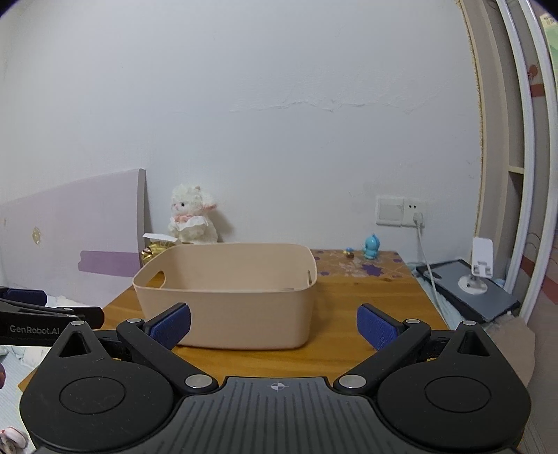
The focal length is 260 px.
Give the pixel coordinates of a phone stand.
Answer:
[477, 282]

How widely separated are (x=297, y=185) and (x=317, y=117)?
0.720ft

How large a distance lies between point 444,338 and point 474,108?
3.015 feet

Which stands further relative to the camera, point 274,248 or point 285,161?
point 285,161

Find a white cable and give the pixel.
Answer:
(428, 268)

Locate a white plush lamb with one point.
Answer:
(192, 218)

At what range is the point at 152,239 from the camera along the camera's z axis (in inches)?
27.41

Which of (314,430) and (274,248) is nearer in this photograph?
(314,430)

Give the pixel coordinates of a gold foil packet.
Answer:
(153, 250)

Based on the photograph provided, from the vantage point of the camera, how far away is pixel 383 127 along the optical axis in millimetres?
678

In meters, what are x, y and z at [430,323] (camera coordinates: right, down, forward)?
(0.295, 0.151, 0.423)

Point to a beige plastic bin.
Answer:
[226,311]

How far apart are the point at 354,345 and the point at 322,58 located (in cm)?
77.1

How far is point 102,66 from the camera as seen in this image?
71.5 centimetres

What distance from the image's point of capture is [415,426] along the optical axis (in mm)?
38

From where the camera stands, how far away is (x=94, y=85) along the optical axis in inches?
29.30

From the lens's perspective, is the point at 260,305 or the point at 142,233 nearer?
the point at 260,305

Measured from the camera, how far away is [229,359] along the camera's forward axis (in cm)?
37.8

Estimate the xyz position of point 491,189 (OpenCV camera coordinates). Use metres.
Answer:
(0.708, -0.185, 0.630)

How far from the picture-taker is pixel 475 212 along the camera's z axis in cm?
69.8

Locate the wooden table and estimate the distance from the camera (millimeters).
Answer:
(337, 317), 475 millimeters

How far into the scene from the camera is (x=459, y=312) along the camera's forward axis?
21.01 inches

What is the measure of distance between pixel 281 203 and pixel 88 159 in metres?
0.85
